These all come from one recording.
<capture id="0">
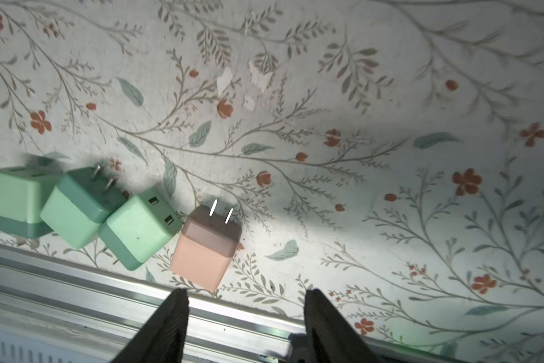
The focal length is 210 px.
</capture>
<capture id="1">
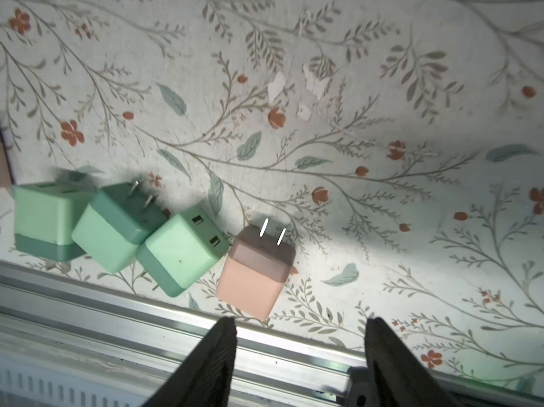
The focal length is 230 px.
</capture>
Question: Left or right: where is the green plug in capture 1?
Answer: left

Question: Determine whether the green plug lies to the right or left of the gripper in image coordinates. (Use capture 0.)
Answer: left

